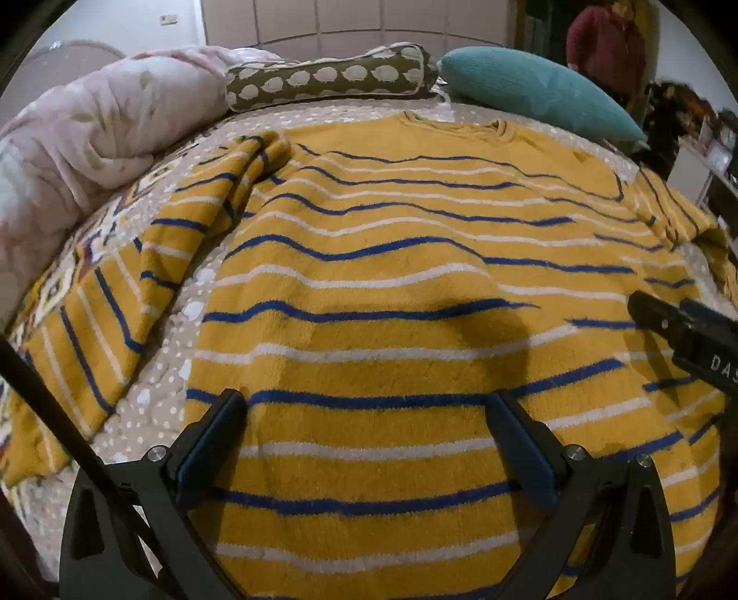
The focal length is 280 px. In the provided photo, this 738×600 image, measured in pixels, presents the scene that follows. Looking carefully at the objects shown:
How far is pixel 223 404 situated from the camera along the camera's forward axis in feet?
0.294

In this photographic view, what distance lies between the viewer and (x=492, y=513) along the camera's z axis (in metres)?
0.063

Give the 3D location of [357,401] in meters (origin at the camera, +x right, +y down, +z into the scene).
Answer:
(-0.003, 0.030, 0.088)

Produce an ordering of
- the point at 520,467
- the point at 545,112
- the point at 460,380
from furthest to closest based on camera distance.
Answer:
the point at 545,112
the point at 460,380
the point at 520,467

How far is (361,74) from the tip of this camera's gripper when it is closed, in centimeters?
45.0

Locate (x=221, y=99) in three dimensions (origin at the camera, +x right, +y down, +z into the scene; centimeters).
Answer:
(-26.8, -38.8, 36.4)

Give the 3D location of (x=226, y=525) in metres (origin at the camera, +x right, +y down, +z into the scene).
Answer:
(-0.045, 0.070, 0.063)

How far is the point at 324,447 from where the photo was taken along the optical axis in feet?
0.257

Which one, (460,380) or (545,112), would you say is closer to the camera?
(460,380)

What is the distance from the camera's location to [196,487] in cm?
5.5

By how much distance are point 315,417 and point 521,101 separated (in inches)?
19.62

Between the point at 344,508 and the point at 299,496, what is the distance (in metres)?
0.014

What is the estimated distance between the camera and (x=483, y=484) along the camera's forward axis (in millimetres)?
70

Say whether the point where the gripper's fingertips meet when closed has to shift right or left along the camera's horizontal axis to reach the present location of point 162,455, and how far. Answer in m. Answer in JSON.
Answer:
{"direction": "left", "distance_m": 0.055}

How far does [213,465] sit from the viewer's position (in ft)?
0.217

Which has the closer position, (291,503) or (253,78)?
(291,503)

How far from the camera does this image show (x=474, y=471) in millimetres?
73

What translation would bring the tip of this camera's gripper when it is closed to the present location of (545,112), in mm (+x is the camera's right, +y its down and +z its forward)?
(283, -346, 168)

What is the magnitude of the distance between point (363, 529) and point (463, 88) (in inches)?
22.00

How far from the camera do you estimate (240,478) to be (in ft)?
0.245

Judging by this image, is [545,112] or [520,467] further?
[545,112]

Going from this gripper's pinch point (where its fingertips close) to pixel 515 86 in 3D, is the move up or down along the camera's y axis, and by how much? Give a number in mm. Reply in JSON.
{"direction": "up", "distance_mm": 373}

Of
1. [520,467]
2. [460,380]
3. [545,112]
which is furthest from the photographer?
[545,112]

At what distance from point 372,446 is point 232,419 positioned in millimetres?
51

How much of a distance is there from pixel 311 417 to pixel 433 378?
4.5 cm

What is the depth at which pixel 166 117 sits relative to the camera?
32.8cm

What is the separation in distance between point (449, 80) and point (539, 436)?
1.795 ft
